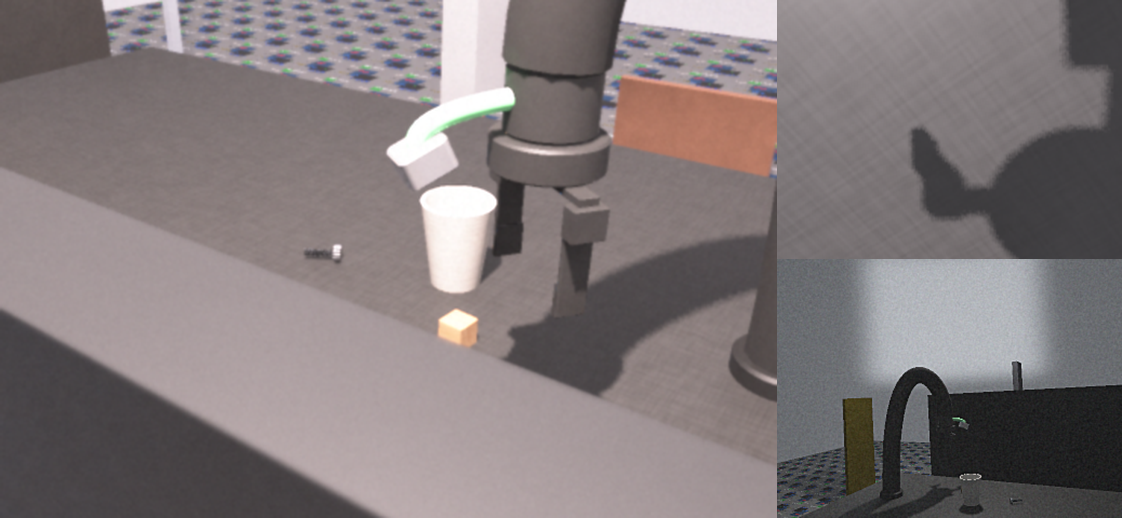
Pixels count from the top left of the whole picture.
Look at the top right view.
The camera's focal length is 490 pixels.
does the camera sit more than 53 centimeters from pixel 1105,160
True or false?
false
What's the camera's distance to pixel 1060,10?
Maybe 22.8 centimeters.
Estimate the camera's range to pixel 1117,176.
Close to 26.8 centimeters.
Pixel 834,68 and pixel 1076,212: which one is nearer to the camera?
Pixel 834,68 is closest.
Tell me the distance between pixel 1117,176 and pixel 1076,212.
My estimate is 3.0 centimeters.
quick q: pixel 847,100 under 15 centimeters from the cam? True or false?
false
